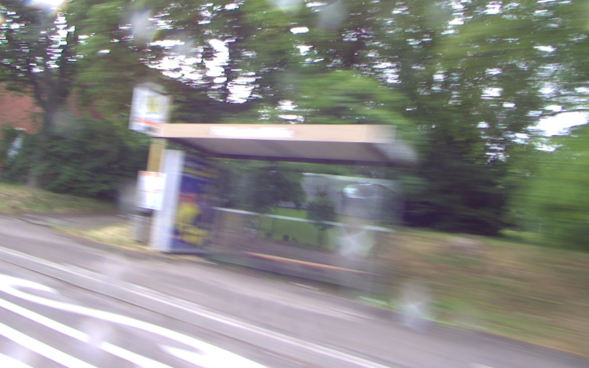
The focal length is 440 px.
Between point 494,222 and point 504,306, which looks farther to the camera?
point 494,222

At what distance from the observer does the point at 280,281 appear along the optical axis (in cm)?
825

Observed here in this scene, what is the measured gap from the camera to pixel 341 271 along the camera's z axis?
291 inches

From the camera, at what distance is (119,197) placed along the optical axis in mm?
18503

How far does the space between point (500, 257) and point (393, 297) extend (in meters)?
2.49

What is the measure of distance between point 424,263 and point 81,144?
48.8 ft

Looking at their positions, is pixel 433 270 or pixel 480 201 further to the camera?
pixel 480 201

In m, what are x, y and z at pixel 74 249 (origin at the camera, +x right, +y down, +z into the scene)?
(-4.34, 1.23, 8.36)

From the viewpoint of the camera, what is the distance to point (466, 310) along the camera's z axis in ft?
23.0

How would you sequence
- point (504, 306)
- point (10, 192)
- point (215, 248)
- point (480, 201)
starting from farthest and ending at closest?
point (480, 201) > point (10, 192) > point (215, 248) > point (504, 306)

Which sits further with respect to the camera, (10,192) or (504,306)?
(10,192)

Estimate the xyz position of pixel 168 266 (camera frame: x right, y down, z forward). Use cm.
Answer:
(-228, 144, 777)

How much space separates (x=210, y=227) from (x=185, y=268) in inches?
58.5

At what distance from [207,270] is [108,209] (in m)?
10.5

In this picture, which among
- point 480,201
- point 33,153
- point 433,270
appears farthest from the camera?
point 480,201

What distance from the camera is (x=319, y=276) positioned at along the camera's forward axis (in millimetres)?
8384

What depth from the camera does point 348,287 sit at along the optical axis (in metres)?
7.97

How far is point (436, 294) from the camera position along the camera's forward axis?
7573mm

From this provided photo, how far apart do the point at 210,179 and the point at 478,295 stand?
5464 millimetres

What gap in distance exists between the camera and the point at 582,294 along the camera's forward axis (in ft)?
23.8

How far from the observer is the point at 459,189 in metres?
17.2

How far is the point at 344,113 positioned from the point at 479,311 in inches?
174

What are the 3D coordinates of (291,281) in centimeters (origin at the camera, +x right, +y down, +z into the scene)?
(-7, 179, 829)
